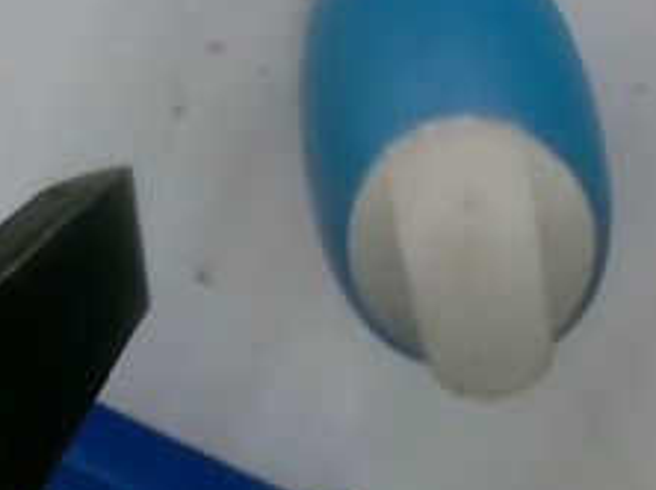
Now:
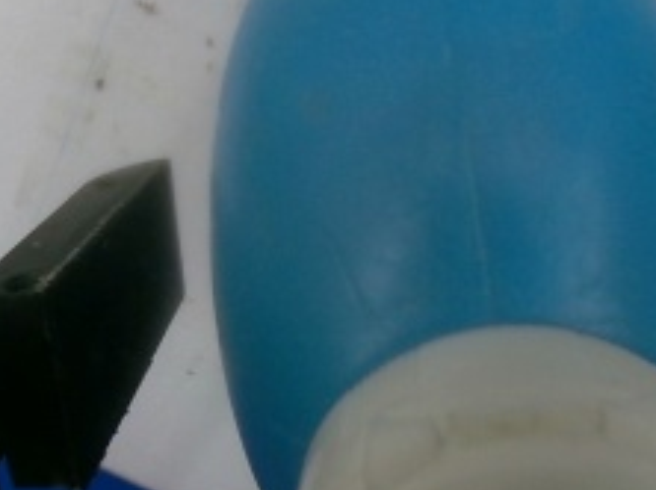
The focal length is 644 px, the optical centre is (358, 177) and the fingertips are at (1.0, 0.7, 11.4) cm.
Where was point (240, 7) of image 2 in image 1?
[291, 41]
